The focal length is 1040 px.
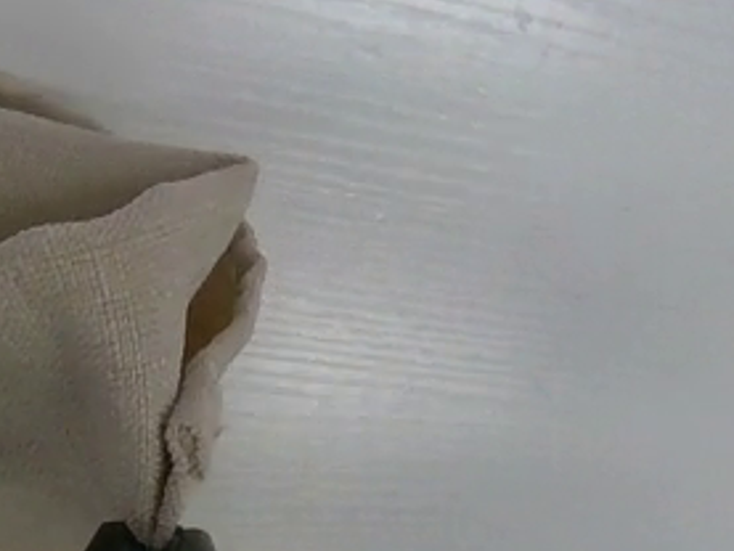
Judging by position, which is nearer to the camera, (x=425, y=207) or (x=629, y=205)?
(x=425, y=207)

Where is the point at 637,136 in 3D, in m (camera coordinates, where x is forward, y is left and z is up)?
(0.282, -0.066, 0.034)

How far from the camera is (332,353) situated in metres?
0.27

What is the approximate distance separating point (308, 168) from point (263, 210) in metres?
0.01

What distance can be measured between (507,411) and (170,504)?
166mm

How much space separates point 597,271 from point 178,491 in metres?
0.17

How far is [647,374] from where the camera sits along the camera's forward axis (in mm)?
307

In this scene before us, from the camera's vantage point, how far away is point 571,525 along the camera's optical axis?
12.39 inches

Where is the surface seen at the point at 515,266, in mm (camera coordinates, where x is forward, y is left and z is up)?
(279, -37, 2)

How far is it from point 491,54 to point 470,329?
0.07 meters

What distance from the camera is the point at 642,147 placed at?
28.3 cm

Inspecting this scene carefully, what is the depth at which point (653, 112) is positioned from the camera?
11.08 inches

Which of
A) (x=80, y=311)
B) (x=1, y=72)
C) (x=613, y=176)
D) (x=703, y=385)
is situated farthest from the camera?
(x=703, y=385)

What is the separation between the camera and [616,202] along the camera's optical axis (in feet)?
0.94

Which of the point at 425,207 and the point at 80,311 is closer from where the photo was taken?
the point at 80,311

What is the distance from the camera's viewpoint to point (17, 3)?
0.708ft

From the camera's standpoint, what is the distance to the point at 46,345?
0.18 m

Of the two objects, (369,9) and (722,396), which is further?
(722,396)

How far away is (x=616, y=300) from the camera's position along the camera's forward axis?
0.965 ft

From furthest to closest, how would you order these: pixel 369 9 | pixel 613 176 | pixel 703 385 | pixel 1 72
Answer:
pixel 703 385 > pixel 613 176 > pixel 369 9 > pixel 1 72

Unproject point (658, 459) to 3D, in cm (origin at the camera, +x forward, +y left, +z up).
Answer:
(31.9, -8.5, -5.5)

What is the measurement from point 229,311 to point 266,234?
2.1 cm

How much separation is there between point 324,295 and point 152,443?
0.387 feet
